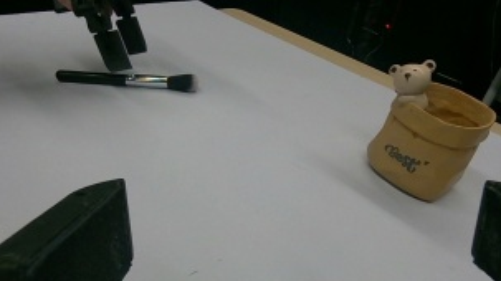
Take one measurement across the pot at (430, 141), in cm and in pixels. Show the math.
Physical size ≈ 9.9 cm
Opposite edges: (388, 181), (449, 86)
Size in the image = √((449 − 388)² + (181 − 86)²) = 113 px
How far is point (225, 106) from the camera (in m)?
0.40
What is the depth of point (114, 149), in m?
0.31
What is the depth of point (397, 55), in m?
2.08
